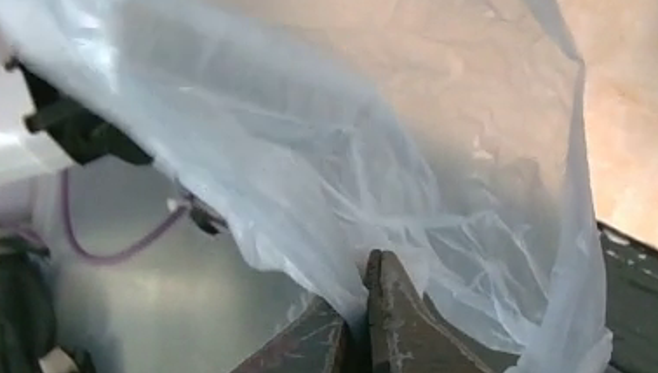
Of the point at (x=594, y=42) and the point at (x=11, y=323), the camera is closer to the point at (x=594, y=42).
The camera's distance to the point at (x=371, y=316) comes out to 110 millimetres.
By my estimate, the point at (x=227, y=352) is 608 millimetres from the camera.
